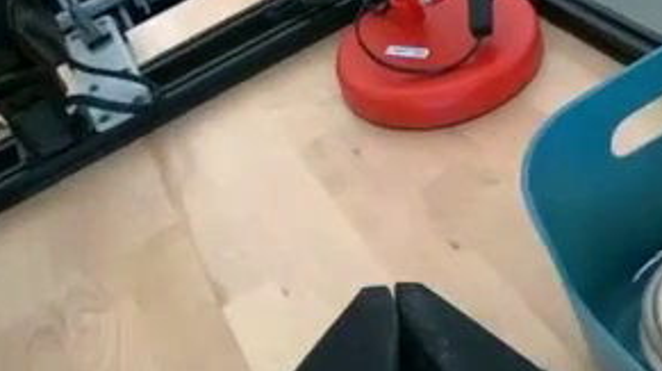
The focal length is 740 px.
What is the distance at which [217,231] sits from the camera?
487 mm

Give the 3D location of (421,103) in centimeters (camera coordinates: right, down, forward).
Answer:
(6.0, -5.4, 48.5)

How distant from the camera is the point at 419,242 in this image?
1.400 ft

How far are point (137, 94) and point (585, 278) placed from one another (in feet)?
1.308

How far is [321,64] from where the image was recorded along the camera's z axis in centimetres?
58.9

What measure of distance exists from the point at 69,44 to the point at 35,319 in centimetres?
28.8

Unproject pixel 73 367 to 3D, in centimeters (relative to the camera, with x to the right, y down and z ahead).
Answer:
(-15.4, 10.9, 43.6)

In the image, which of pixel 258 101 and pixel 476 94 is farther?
pixel 258 101

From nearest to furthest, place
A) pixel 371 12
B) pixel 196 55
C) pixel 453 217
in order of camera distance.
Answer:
pixel 453 217 < pixel 371 12 < pixel 196 55

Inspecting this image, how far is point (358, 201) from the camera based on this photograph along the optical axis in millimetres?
467

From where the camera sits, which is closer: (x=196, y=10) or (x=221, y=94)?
(x=221, y=94)

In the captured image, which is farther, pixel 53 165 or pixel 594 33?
pixel 53 165

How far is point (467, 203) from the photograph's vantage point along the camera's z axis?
0.438 metres

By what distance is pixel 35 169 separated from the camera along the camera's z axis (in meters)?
0.573

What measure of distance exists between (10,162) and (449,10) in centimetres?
37.2

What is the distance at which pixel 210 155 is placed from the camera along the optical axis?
54.6cm

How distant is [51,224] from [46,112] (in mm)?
87

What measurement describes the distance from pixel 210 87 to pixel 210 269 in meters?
0.191

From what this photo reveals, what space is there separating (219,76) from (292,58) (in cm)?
6.2

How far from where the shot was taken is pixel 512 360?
0.078 meters

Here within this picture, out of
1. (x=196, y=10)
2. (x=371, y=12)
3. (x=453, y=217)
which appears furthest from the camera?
(x=196, y=10)

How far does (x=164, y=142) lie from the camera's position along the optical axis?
579 millimetres

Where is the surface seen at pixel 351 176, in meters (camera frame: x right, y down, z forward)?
(0.013, -0.006, 0.486)
